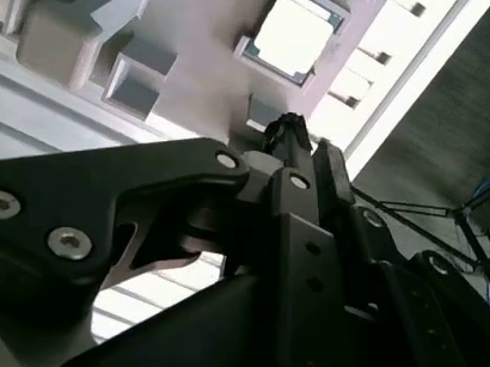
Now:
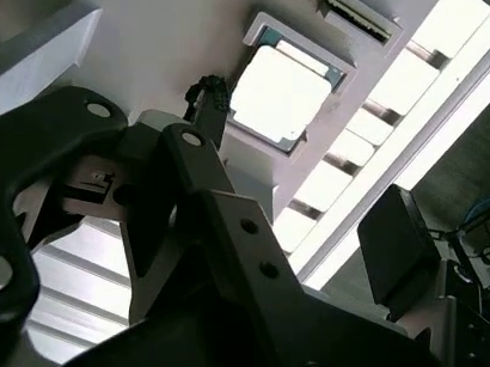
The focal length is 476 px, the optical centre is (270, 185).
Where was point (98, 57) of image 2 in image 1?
[154, 11]
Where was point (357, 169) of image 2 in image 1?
[356, 102]
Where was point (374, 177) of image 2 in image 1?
[371, 109]
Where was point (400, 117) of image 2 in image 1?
[389, 57]
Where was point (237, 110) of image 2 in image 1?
[260, 49]
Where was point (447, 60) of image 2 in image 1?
[424, 9]
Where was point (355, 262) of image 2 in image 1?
hidden
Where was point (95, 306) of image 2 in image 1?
hidden
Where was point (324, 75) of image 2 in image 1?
[327, 20]
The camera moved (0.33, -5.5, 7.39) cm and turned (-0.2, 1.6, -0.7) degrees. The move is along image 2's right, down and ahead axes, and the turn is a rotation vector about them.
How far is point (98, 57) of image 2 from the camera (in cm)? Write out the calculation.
Same point in image 1: (154, 11)
Lens distortion: small
Without the rotation = (154, 11) rotated by (0.2, -1.6, 0.7) degrees = (142, 6)
Parallax in y = 6 − 57 = -51 px
Pixels from centre = 6 − 185 = -179 px
Depth = (focal length × move down − pixels from centre × move ahead) / parallax = (476 × (-5.5) − (-179) × 7.39) / (-51) = (-2618 − (-1322.81)) / (-51) = -1295.19 / (-51) = 25.4 cm
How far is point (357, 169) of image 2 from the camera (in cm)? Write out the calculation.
Same point in image 1: (356, 102)
Lens distortion: small
Without the rotation = (356, 102) rotated by (0.2, -1.6, 0.7) degrees = (343, 102)
Parallax in y = 102 − 169 = -67 px
Pixels from centre = 102 − 185 = -83 px
Depth = (focal length × move down − pixels from centre × move ahead) / parallax = (476 × (-5.5) − (-83) × 7.39) / (-67) = (-2618 − (-613.37)) / (-67) = -2004.63 / (-67) = 29.9 cm
